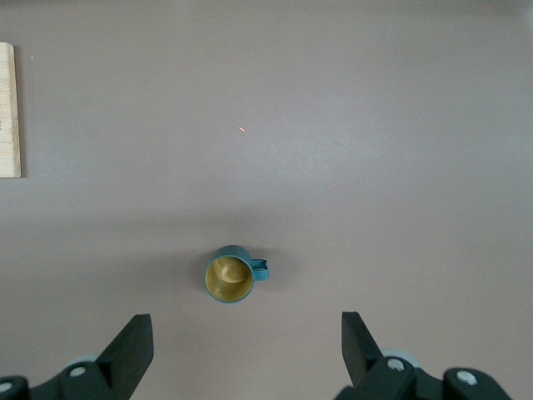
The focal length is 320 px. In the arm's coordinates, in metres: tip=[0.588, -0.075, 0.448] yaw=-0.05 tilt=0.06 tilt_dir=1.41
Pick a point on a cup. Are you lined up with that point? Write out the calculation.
Cup: pixel (231, 272)
Going straight down, the gripper lands at: (259, 220)
Gap right in the picture ~ -0.051 m
Gap up in the picture ~ -0.094 m
Picture right, in the arm's axes = (cos(yaw), sin(yaw)) = (cos(-0.05), sin(-0.05)) = (0.999, -0.050)
Picture up, in the arm's axes = (-sin(yaw), cos(yaw)) = (0.050, 0.999)
Move = gap right * picture right + gap up * picture up = -0.051 * (0.999, -0.050) + (-0.094) * (0.050, 0.999) = (-0.056, -0.091) m
New position = tip + move = (0.588, -0.075) + (-0.056, -0.091) = (0.532, -0.166) m
Length of the move = sqrt((-0.056)**2 + (-0.091)**2) = 0.107 m
Lined up (within 0.02 m)? 0.107 >= 0.02, so no
